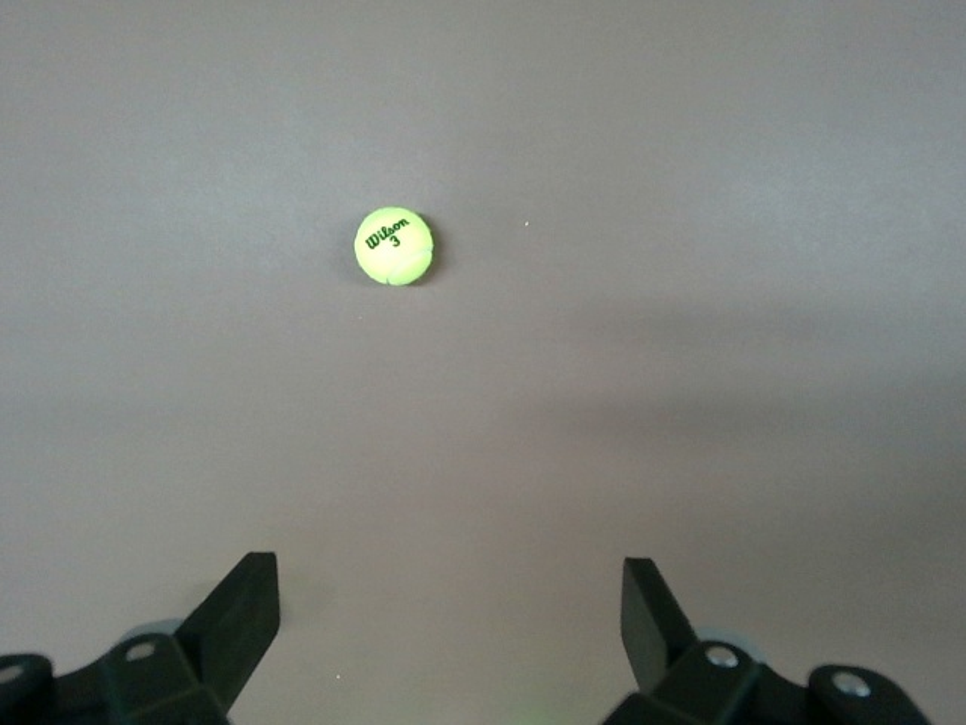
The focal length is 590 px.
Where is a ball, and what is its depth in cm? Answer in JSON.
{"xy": [394, 240], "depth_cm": 49.9}
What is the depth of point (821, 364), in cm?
57.5
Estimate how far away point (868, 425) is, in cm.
58.6
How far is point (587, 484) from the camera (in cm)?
60.2
